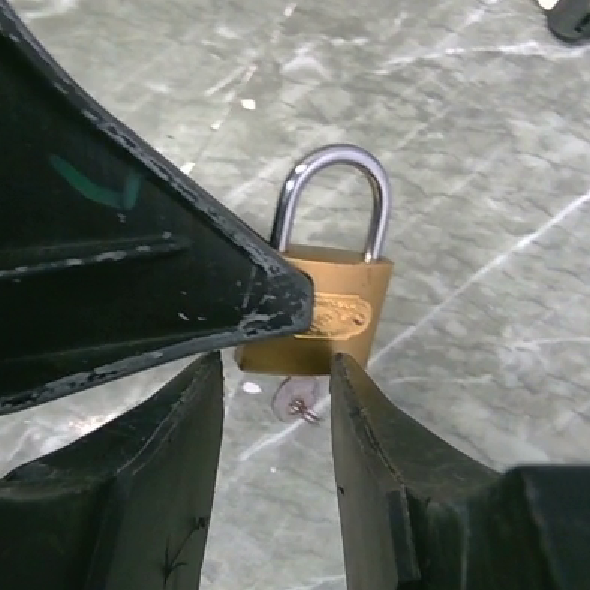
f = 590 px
> Which lateral direction decreases the gripper's distance from the key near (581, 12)?
A) right B) left
A
> Determine which of the brass padlock and the steel shackle is farther from the gripper's fingertips and name it.
A) the brass padlock B) the steel shackle
B
> Is 9.7 centimeters forward too far, in the sense that the gripper's fingertips would go past the key?
A) Yes B) No
B
> If the robot picked up the steel shackle, which way would it have to carry it in the image to reach the key, down or up?
A) up B) down
A
